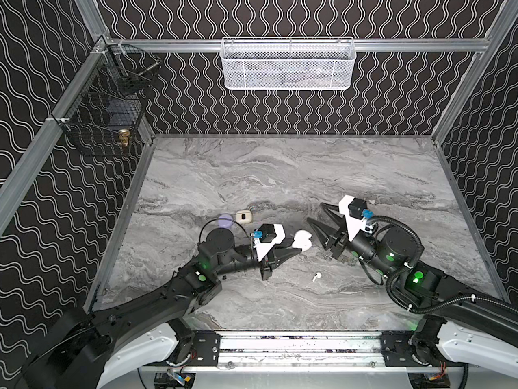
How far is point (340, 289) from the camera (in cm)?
85.8
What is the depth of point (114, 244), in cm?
99.2
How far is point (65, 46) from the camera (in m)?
0.786
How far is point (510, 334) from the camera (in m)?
0.476
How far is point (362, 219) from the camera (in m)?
0.586
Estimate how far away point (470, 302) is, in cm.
51.4
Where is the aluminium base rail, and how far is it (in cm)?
(348, 352), 76.4 cm
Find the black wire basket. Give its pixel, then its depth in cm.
(104, 118), 95.5 cm
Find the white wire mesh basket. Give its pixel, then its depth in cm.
(247, 62), 103.9 cm
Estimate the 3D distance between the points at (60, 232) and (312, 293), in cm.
67.8
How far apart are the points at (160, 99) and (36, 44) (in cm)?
46.8
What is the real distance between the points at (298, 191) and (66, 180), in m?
0.681
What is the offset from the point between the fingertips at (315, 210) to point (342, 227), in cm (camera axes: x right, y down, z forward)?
4.9, 2.7, -6.6
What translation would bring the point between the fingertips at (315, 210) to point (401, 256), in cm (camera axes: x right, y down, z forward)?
13.3, 6.1, -15.9
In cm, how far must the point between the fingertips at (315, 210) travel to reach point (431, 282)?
26.6
